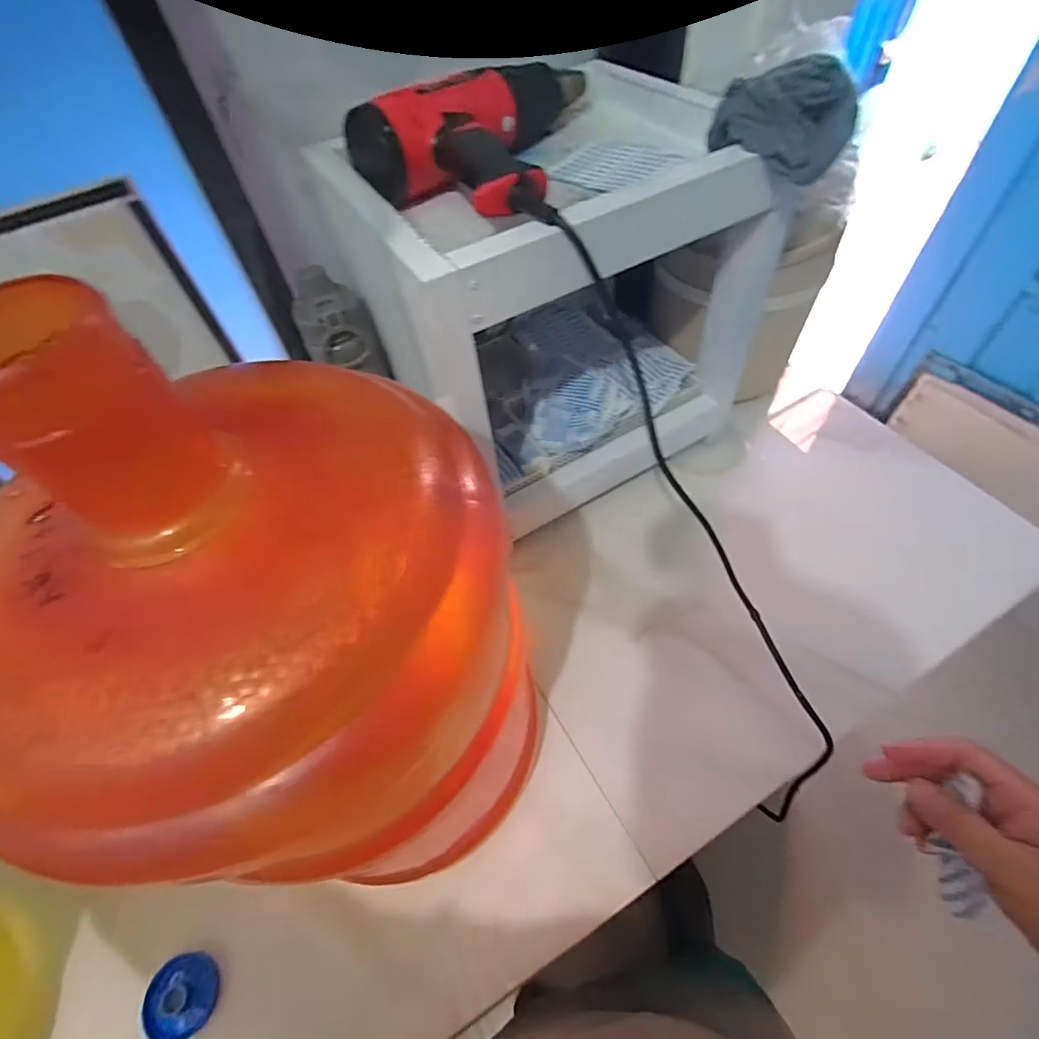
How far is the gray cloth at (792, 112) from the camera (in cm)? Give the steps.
Opposite edges: (712, 120), (857, 119)
True span ≈ 11.4 cm
Apparent span = √((857 − 712)² + (120 − 119)²) = 145 px
Focal length ≈ 520 px
Distance from the camera = focal length × true span / apparent span = 520 × 11.4 / 145 = 40.9 cm
